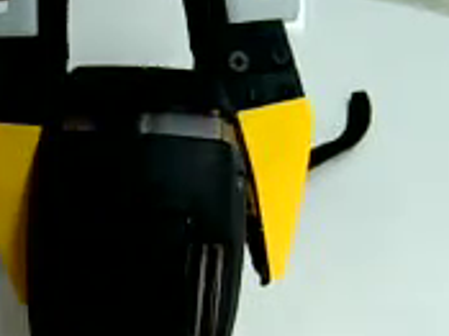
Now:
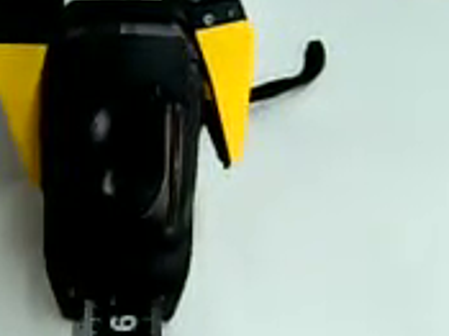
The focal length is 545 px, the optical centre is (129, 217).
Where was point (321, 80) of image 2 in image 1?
[366, 137]
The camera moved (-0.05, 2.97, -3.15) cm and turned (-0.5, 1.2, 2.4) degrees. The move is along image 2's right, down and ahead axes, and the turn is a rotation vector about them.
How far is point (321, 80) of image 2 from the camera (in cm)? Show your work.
Same point in image 1: (366, 137)
Lens distortion: too large to triangulate
Depth by eye ≈ 29.5 cm
